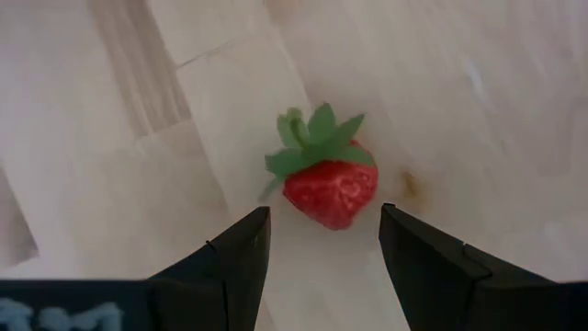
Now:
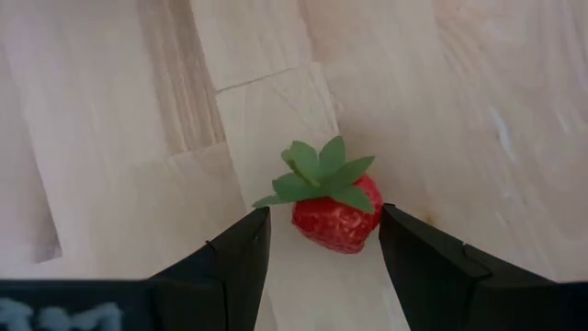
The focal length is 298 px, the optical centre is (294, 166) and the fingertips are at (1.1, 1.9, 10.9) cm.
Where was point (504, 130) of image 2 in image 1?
[477, 77]
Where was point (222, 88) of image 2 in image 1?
[183, 63]
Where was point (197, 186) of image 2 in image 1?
[168, 169]
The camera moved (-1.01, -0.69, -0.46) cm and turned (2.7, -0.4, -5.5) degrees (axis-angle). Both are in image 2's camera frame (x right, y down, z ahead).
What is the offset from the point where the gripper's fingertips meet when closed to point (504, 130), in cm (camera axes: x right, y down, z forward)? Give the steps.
Same point in image 1: (477, 77)
Lens distortion: small
Without the rotation = (477, 77) rotated by (-2.7, 0.4, 5.5) degrees = (485, 110)
Shift in y = 110 - 130 = -20 px
Pixels from centre = 110 - 166 = -56 px
Depth = (focal length × move down - pixels from centre × move ahead) / shift = (298 × (-0.69) - (-56) × (-0.46)) / (-20) = (-205.62 - 25.76) / (-20) = -231.38 / (-20) = 11.6 cm
Right of the camera = (x - centre x) × depth / focal length = (504 - 294) × 11.6 / 298 = 8.2 cm
Down from the camera = (y - centre y) × depth / focal length = (130 - 166) × 11.6 / 298 = -1.4 cm
Offset = (right, down, depth) - fingertips = (8.2, -1.4, 11.6) - (1.1, 1.9, 10.9) = (7.1, -3.3, 0.7) cm
Would the fingertips close on that exact spot? no
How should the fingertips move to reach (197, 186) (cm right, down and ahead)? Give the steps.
Same point in image 1: (168, 169)
Lens distortion: small
Without the rotation = (168, 169) rotated by (-2.7, 0.4, 5.5) degrees = (170, 171)
Shift in x = 170 - 197 = -27 px
Pixels from centre = 170 - 294 = -124 px
Depth = (focal length × move right - pixels from centre × move ahead) / shift = (298 × (-1.01) - (-124) × (-0.46)) / (-27) = (-300.98 - 57.04) / (-27) = -358.02 / (-27) = 13.3 cm
Right of the camera = (x - centre x) × depth / focal length = (197 - 294) × 13.3 / 298 = -4.3 cm
Down from the camera = (y - centre y) × depth / focal length = (186 - 166) × 13.3 / 298 = 0.9 cm
Offset = (right, down, depth) - fingertips = (-4.3, 0.9, 13.3) - (1.1, 1.9, 10.9) = (-5.4, -1.0, 2.4) cm
Would the fingertips close on that exact spot? no
